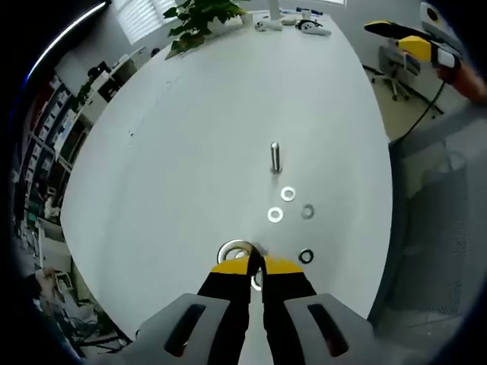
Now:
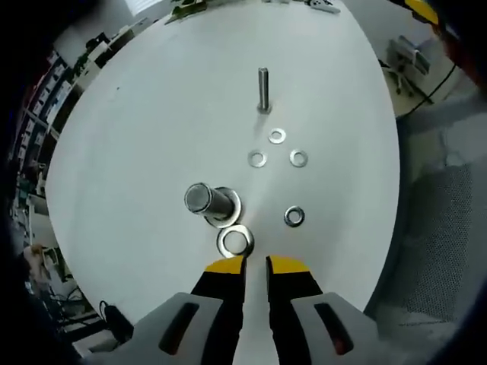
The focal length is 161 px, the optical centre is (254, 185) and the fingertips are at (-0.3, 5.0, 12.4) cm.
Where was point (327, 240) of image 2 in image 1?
[331, 269]
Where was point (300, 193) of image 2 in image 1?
[310, 238]
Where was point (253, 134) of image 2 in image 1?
[269, 193]
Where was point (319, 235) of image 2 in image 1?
[324, 267]
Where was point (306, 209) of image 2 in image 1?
[314, 250]
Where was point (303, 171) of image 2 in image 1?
[312, 221]
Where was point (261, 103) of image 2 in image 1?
[273, 166]
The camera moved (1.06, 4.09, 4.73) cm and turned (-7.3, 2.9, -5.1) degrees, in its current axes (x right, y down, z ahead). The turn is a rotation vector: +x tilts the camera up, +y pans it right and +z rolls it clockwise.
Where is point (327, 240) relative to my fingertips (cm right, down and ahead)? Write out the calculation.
Match in image 1: (331, 269)
Lens distortion: too large to triangulate
Estimated depth ≈ 14.0 cm
Right of the camera ≈ 7.1 cm
Down from the camera ≈ 5.4 cm
Offset = (right, down, depth) - fingertips = (7.1, 5.4, 14.0) - (-0.3, 5.0, 12.4) = (7.4, 0.4, 1.6) cm
Is that point where the fingertips would close? no
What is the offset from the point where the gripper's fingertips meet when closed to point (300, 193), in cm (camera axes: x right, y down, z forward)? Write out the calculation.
Match in image 1: (310, 238)
Lens distortion: too large to triangulate
Estimated depth ≈ 15.3 cm
Right of the camera = (x - centre x) * depth / focal length = (300 - 254) * 15.3 / 161 = 4.4 cm
Down from the camera = (y - centre y) * depth / focal length = (193 - 185) * 15.3 / 161 = 0.8 cm
Offset = (right, down, depth) - fingertips = (4.4, 0.8, 15.3) - (-0.3, 5.0, 12.4) = (4.7, -4.2, 2.9) cm
Is that point where the fingertips would close? no
